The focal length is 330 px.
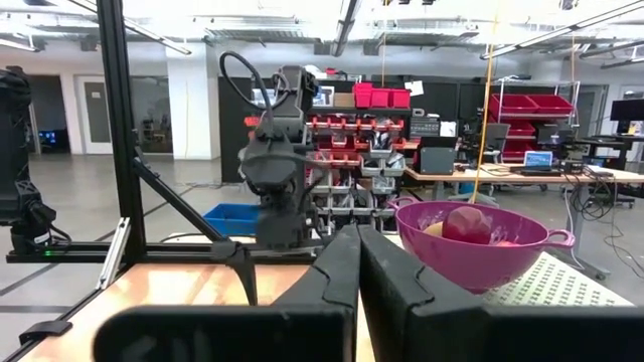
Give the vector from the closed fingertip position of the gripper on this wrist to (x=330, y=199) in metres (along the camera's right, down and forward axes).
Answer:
(0.041, 0.118, 2.315)

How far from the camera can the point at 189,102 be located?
17.863ft

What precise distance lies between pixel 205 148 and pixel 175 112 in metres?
0.777

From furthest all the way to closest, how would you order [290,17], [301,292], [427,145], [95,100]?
[95,100] > [290,17] > [427,145] > [301,292]

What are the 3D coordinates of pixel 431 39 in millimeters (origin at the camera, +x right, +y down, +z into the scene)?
(1684, -2220, 5042)

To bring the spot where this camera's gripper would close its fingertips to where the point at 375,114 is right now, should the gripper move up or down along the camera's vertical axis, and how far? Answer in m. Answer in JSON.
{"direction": "up", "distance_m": 0.499}

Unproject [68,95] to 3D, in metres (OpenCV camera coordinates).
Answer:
(-4.153, -1.406, 5.210)

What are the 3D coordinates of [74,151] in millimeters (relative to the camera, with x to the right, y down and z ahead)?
(-4201, -506, 5403)

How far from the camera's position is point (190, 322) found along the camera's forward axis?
0.111 ft

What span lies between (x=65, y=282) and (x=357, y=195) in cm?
227.1

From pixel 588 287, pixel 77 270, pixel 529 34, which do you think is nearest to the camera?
pixel 588 287

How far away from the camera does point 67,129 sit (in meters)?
5.297

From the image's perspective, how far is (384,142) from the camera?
2336mm

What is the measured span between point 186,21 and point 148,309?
19.114 ft

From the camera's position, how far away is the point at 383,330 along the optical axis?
7.3cm

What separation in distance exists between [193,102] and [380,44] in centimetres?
324.2

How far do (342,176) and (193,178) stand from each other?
123.15 inches

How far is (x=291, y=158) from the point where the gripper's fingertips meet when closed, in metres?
0.291

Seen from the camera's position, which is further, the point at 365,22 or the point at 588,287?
the point at 365,22

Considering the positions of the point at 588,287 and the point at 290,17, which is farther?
the point at 290,17

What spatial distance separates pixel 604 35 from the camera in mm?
4883

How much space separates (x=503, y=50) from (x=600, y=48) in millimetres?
1487

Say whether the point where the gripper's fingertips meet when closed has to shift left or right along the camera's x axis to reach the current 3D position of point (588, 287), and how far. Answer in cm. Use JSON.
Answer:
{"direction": "right", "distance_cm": 28.1}

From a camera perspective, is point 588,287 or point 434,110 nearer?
point 588,287

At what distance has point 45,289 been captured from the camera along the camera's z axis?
2.272m

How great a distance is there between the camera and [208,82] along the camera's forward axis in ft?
17.817

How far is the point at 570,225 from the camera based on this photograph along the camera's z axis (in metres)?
2.658
